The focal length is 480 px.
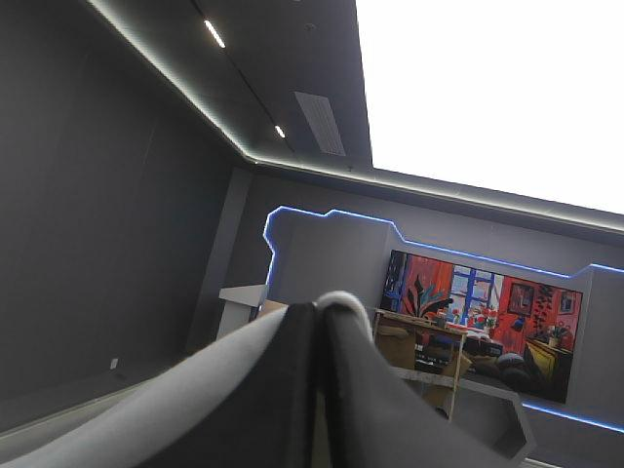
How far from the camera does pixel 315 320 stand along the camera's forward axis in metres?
0.109

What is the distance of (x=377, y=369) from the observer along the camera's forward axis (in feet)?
0.285

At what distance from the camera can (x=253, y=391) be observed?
0.080 metres

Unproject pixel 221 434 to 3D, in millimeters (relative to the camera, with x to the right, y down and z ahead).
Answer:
(-12, 31, 67)

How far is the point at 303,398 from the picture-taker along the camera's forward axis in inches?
3.14

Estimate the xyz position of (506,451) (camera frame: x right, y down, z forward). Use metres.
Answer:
(1.684, 2.075, 4.188)

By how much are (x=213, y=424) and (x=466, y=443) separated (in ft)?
0.115

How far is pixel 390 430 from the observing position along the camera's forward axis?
0.068 m

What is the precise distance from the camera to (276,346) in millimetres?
95

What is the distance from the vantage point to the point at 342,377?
0.277ft

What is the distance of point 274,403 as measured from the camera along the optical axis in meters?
0.076

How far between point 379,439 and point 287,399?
0.017 metres

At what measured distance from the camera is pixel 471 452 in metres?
0.062

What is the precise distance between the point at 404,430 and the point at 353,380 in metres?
0.016

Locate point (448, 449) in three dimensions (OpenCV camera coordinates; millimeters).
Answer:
(18, 31, 62)

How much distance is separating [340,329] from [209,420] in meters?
0.038
